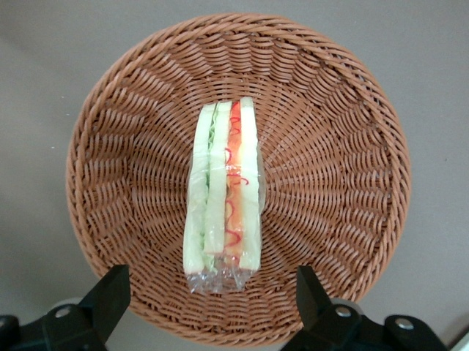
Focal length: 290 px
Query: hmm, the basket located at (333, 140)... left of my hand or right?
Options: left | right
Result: right
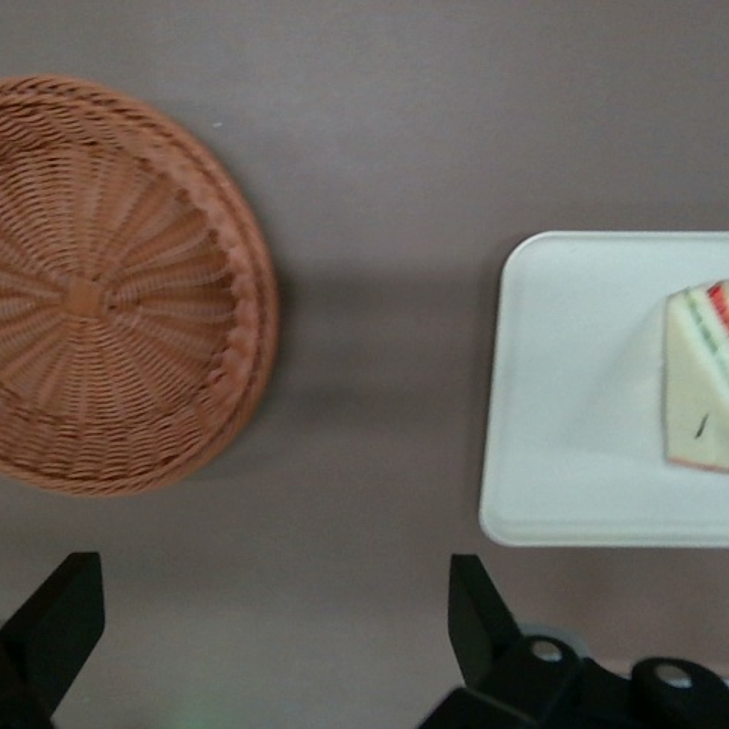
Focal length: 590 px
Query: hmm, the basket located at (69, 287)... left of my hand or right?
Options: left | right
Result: left
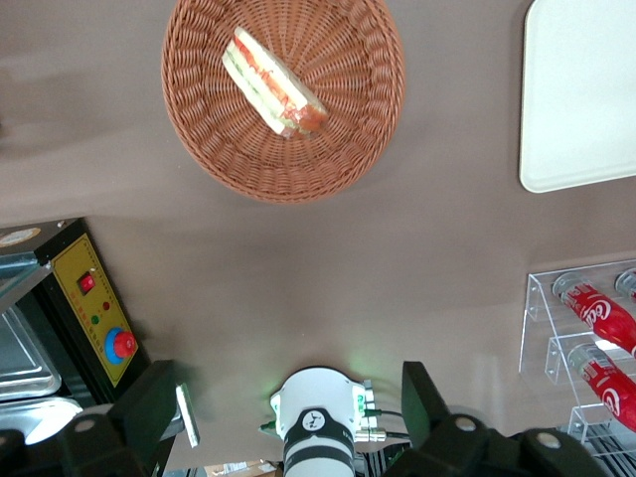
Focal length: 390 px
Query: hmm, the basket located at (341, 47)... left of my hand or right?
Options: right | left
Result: right
